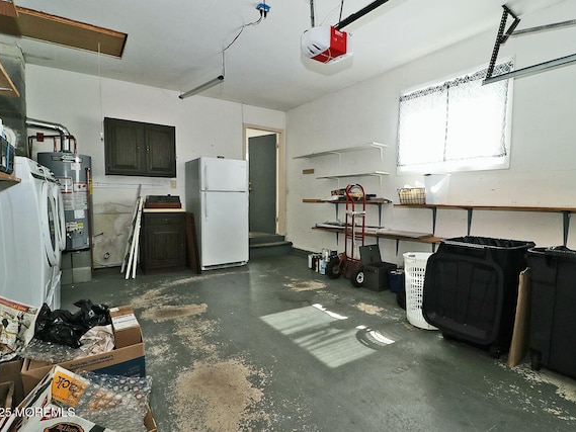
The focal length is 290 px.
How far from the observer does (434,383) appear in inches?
74.1

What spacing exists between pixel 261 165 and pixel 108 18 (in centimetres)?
393

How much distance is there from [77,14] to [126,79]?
1.71m

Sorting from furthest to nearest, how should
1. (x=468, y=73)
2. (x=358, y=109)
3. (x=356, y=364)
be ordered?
(x=358, y=109) > (x=468, y=73) > (x=356, y=364)

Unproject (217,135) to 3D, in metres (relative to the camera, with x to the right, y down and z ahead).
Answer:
(-1.33, -1.54, 5.63)

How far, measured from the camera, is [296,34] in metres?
3.31

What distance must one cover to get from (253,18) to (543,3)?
272 centimetres

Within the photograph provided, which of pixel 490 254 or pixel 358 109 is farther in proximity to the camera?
pixel 358 109

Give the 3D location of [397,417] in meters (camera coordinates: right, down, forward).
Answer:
(0.61, 1.11, 1.60)

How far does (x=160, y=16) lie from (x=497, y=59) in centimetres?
353

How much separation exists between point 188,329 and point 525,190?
3516 mm

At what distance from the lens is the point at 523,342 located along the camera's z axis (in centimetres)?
214

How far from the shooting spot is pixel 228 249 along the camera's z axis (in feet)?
16.1

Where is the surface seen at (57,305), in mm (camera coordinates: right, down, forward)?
(-2345, 907, 3079)

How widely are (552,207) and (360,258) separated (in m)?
2.06

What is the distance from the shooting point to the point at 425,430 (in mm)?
1509

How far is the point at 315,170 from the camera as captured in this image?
5.56 m

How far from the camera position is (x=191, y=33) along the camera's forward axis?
10.9 feet

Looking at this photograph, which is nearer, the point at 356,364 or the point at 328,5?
the point at 356,364

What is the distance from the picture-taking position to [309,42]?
2193mm

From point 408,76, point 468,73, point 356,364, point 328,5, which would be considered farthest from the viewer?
point 408,76

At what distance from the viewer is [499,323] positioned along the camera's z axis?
209 cm

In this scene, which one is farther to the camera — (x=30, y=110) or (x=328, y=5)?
(x=30, y=110)
